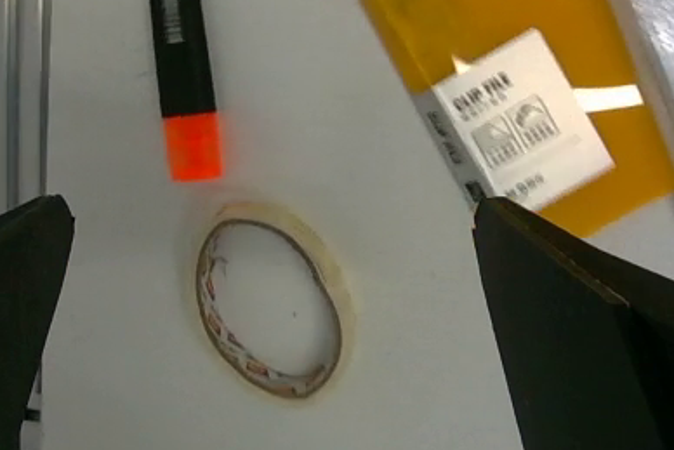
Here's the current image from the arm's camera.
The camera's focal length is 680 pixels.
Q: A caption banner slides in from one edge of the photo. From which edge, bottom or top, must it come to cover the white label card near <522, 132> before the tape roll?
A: Top.
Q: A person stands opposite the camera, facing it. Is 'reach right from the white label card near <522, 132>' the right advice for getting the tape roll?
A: Yes.
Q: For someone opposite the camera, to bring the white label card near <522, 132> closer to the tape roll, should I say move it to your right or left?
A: Right.
